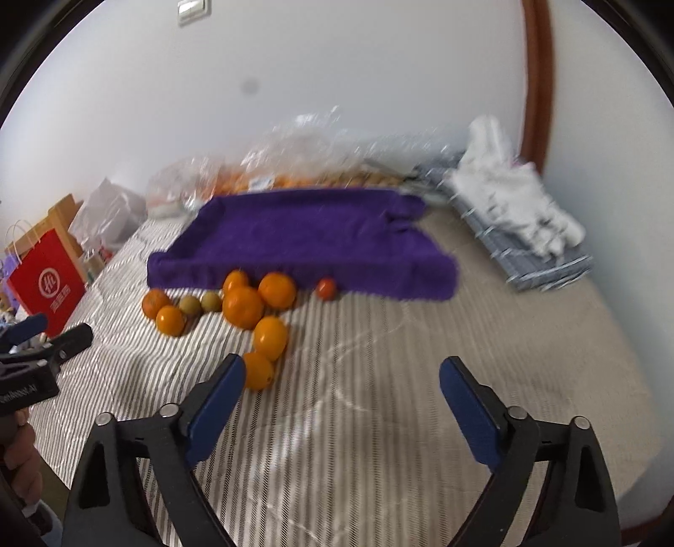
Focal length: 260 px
Tell me how far into the scene the spot at (464, 460) sits, measured from the camera. -> 14.7 centimeters.
Tell me the distance from the viewpoint to the spot at (266, 196). -> 42.7 centimeters.
Estimate depth: the spot at (282, 233). -> 37.7 centimeters.
If I'm looking through this camera, how far away is the spot at (514, 246)? -> 29.3 centimeters.
how far away is the spot at (298, 182) from the camera in this shot -> 47.0 centimeters.
i need the depth for the spot at (466, 269) -> 30.9 centimeters.
